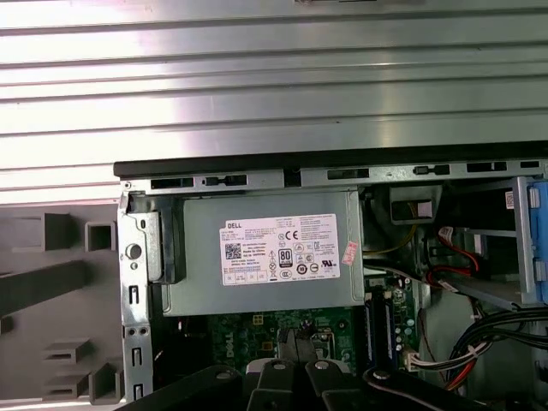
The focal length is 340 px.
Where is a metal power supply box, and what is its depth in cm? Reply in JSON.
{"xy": [284, 267], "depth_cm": 22.4}
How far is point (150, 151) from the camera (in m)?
0.38
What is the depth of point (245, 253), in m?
0.22
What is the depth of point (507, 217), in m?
0.24
